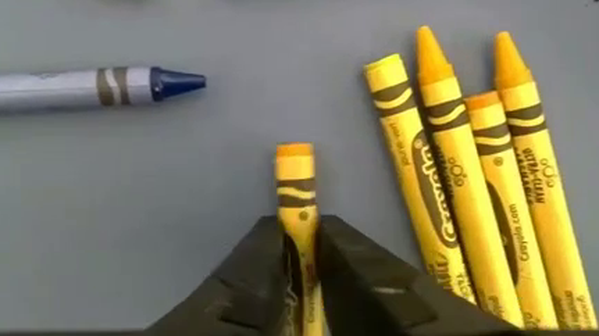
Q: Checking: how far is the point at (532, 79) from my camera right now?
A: approx. 11.2 cm
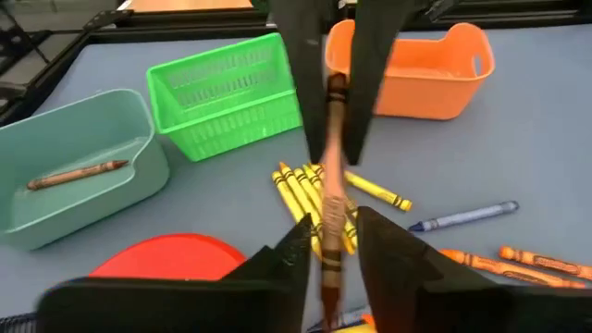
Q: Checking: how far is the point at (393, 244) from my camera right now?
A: approx. 7.5 cm
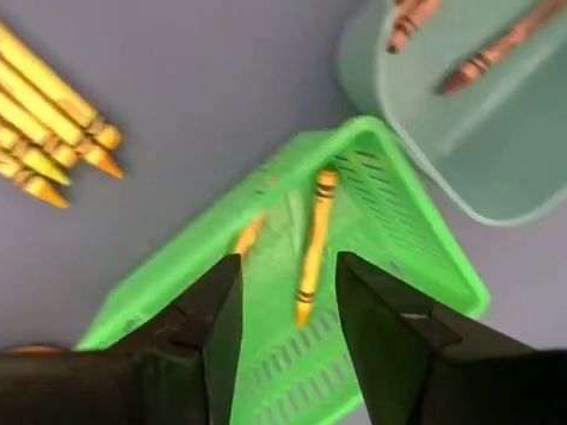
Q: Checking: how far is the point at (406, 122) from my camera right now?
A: approx. 19.6 cm
